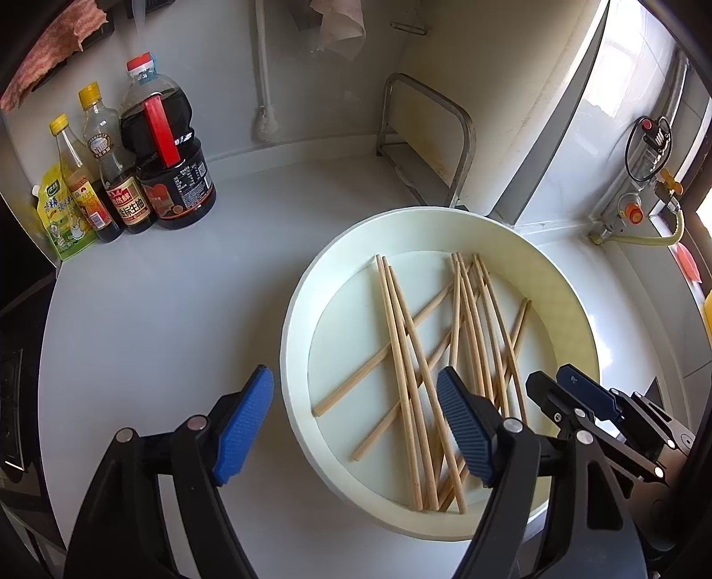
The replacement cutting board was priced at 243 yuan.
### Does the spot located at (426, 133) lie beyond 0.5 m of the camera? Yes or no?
No

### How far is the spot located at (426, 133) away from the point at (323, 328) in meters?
0.274 m

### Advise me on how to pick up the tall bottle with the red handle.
Grip it firmly by its handle and keep it upright so the dark liquid doesn't spill.

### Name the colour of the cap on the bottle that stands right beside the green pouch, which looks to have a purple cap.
The cap is yellow, not purple.

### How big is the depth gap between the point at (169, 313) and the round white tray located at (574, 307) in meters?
0.050 m

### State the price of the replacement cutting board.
The replacement cutting board was priced at 243 yuan.

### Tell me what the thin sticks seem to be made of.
Wood or bamboo

